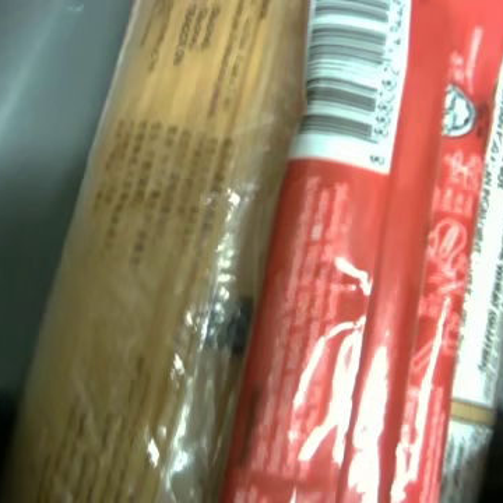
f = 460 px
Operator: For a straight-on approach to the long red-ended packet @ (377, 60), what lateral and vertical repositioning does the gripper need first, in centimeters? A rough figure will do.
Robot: 2 centimetres right, 7 centimetres up
